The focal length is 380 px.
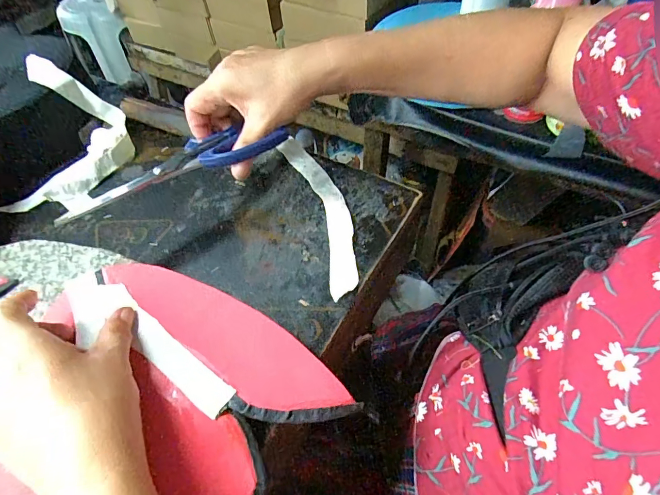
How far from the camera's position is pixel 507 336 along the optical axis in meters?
0.316

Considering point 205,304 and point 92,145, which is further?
point 92,145

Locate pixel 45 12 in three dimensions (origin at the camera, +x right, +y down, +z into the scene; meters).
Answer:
(-1.502, -1.237, 2.038)

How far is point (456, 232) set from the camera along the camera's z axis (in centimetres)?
106.1

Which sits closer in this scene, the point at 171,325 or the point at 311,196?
the point at 171,325

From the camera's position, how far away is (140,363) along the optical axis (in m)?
0.263

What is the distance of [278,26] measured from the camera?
883mm

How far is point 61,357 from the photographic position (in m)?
0.212

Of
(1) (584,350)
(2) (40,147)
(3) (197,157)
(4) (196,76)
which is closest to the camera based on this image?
(1) (584,350)

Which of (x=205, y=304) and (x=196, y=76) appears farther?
(x=196, y=76)

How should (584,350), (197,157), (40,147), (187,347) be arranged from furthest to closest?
(40,147), (197,157), (187,347), (584,350)

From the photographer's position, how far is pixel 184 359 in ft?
0.854

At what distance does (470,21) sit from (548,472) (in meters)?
0.338

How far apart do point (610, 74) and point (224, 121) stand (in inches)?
11.84

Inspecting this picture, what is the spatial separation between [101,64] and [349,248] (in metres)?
1.470

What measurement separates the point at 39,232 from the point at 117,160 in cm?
10.7

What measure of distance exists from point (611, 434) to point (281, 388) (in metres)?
0.183

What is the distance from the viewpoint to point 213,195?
390mm

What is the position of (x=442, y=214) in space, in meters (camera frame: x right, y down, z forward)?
(0.308, -0.089, 1.051)

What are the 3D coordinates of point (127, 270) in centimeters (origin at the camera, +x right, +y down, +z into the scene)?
(-16.3, 1.8, 31.1)

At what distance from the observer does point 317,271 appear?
0.324 metres

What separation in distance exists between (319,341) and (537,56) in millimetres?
293

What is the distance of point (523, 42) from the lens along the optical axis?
0.315m
